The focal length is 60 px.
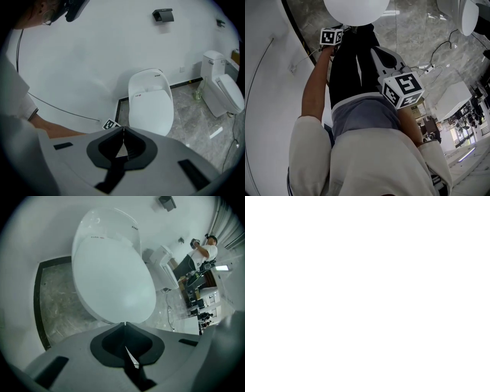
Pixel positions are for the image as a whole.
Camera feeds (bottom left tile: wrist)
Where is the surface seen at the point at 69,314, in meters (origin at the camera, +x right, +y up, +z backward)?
(-0.447, -0.172, -0.401)

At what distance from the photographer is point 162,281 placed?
914 millimetres

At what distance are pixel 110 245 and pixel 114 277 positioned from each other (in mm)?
176

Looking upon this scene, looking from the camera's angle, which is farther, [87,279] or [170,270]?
[170,270]

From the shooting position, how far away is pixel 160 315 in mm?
958

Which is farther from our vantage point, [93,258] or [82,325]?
[82,325]

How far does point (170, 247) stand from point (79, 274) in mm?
1859

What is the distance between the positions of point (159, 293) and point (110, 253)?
1.328m

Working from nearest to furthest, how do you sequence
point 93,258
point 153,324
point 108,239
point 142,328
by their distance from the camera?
1. point 142,328
2. point 93,258
3. point 108,239
4. point 153,324

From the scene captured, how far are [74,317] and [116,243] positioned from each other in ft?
2.011

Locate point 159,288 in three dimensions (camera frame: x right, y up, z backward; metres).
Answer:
(0.718, 0.098, -1.041)

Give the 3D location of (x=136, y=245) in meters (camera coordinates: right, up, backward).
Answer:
(0.095, 0.344, -0.348)

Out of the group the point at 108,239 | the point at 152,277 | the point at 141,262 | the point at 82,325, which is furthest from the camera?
the point at 152,277

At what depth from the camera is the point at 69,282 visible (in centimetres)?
48.2

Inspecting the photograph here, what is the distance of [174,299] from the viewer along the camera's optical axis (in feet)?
5.528

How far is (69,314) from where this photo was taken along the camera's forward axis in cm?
39.9

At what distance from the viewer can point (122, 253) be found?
26.0cm

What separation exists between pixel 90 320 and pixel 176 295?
2.937m

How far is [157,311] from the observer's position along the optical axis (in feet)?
3.125

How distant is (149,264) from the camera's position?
97.5 centimetres

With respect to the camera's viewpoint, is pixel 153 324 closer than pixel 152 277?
Yes

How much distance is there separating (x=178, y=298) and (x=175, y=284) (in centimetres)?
209.0

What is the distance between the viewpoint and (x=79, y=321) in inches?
16.59
